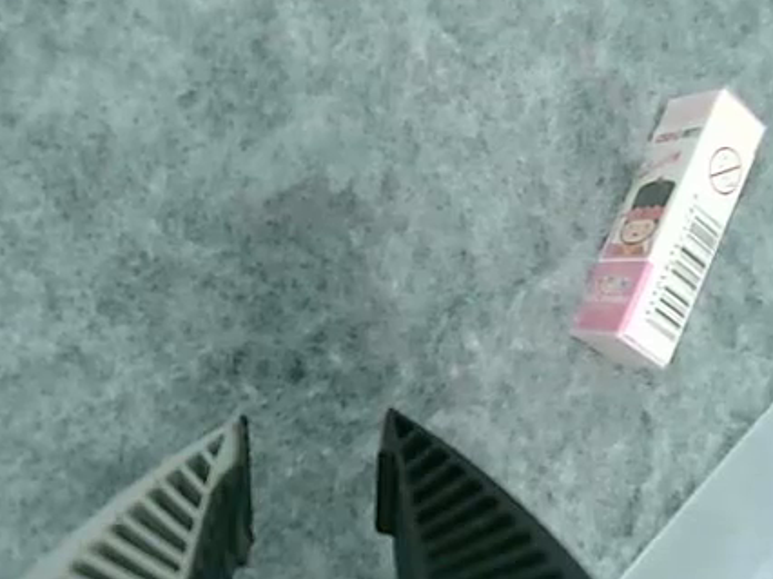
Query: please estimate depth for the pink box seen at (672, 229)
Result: 19.9 cm.
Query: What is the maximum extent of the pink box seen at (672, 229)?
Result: 7.2 cm.
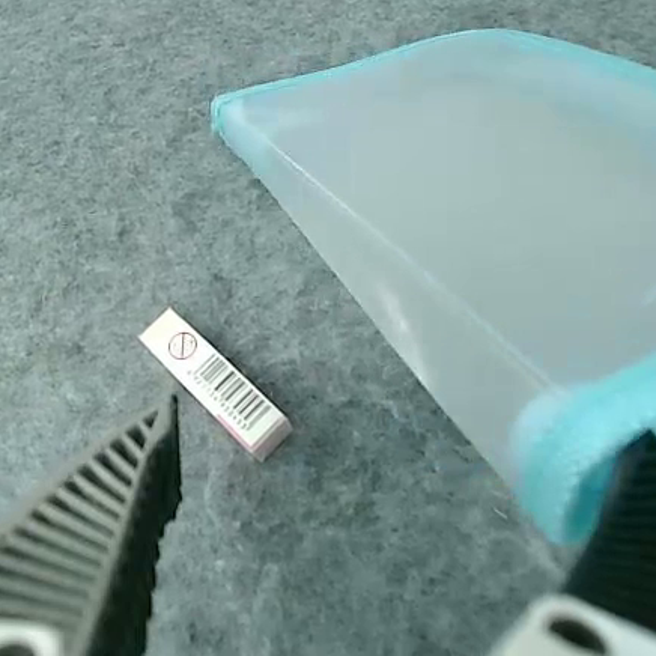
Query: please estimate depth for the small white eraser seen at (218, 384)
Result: 23.1 cm.
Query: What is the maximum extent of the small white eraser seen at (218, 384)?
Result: 6.6 cm.
